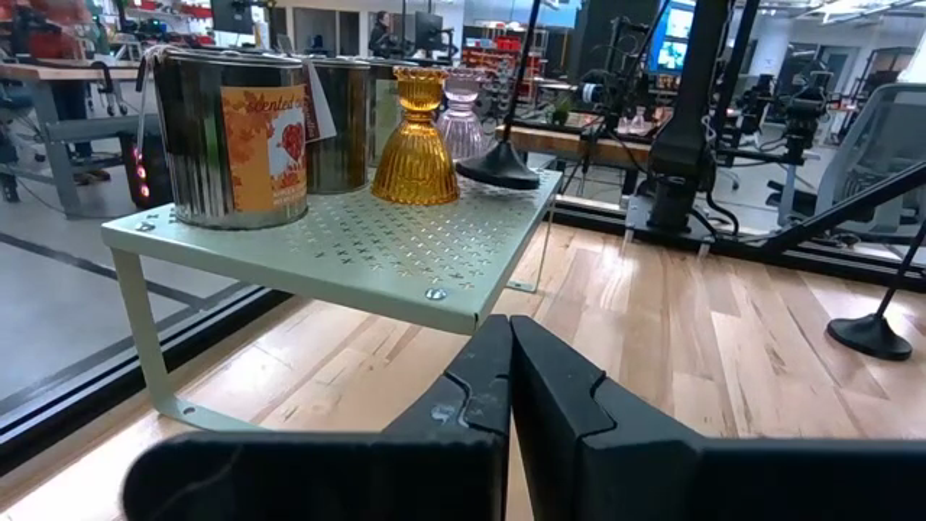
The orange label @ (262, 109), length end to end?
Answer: I'd guess 7 cm.
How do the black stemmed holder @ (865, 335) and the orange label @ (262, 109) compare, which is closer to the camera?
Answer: Closer: the orange label
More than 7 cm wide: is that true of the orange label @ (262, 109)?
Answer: no
